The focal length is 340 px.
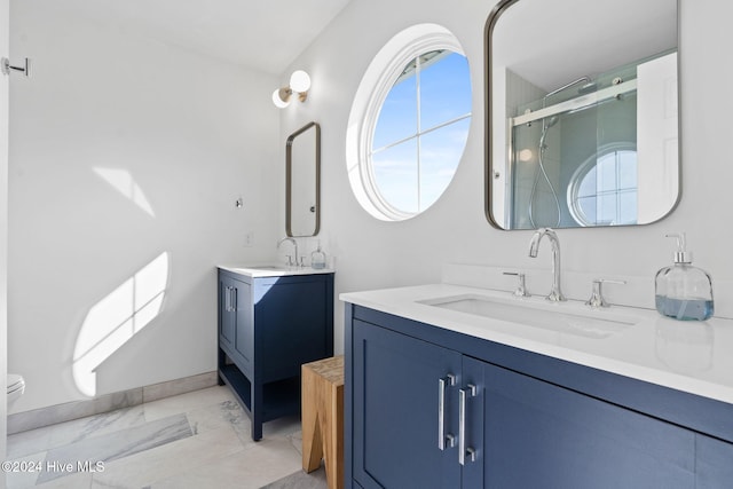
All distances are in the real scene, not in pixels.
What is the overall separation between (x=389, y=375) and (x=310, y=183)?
1.80 metres

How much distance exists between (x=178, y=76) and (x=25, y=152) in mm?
1088

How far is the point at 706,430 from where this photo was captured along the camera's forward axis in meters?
0.50

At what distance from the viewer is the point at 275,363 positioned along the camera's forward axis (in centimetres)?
201

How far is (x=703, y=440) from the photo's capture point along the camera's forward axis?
0.50m

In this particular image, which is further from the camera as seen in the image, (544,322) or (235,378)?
(235,378)

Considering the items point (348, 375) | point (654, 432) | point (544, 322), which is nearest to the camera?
point (654, 432)

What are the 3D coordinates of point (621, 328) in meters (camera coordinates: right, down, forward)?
(0.67, 0.22, 0.90)

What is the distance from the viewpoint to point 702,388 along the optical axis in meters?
0.47

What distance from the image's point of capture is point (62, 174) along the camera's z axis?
2168mm

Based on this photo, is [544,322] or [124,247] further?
[124,247]

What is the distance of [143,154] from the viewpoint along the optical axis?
2.44 m

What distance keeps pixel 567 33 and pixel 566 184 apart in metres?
0.53

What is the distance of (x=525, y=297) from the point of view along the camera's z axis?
3.85 feet

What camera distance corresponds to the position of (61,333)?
85.2 inches

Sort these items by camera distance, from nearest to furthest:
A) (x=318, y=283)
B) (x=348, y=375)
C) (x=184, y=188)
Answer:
(x=348, y=375)
(x=318, y=283)
(x=184, y=188)

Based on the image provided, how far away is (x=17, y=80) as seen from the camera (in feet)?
6.67

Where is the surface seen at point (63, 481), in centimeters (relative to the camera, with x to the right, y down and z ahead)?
(-141, 111, 160)

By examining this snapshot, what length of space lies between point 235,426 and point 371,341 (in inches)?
56.8

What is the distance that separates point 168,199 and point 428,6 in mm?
2135

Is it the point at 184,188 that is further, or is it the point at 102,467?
the point at 184,188

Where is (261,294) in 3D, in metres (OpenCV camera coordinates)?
(-0.60, 0.29, 1.96)

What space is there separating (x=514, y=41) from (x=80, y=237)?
2691 millimetres
